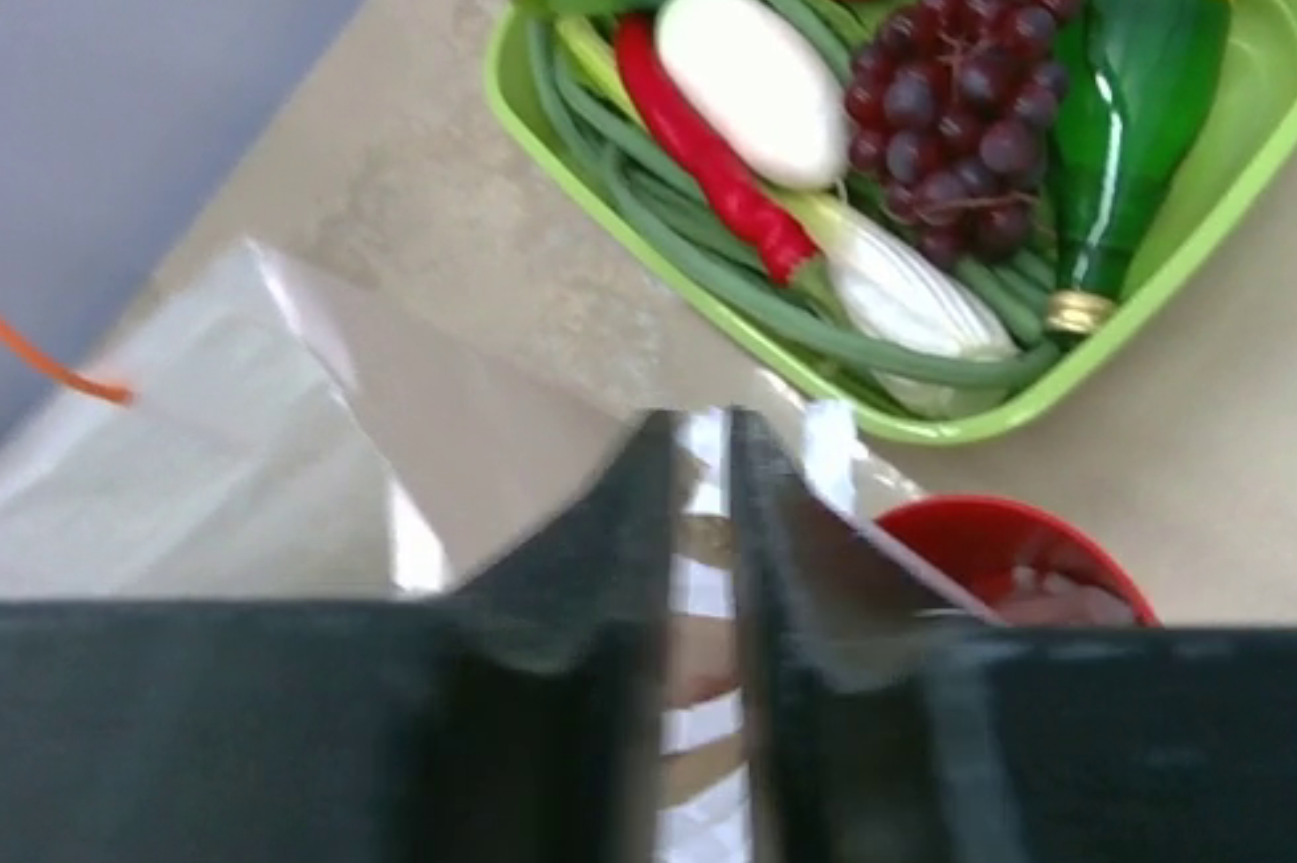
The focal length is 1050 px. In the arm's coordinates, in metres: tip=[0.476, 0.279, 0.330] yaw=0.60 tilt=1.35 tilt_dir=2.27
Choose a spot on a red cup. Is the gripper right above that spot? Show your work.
Red cup: at (972, 538)
Where the gripper would land: (1015, 667)
Error right in the picture ~ 0.007 m, after correcting for the viewing angle (in raw pixels, the point is left of the landing spot)
Error up in the picture ~ 0.023 m
Picture right, in the arm's axes = (cos(yaw), sin(yaw)) = (cos(0.60), sin(0.60)) = (0.825, 0.565)
Picture up, in the arm's axes = (-sin(yaw), cos(yaw)) = (-0.565, 0.825)
Move = error right * picture right + error up * picture up = 0.007 * (0.825, 0.565) + 0.023 * (-0.565, 0.825) = (-0.007, 0.023) m
Target = tip + move = (0.476, 0.279) + (-0.007, 0.023) = (0.469, 0.302) m
Length of the move = sqrt((-0.007)**2 + 0.023**2) = 0.024 m
Lined up (within 0.02 m)? 0.024 >= 0.02, so no
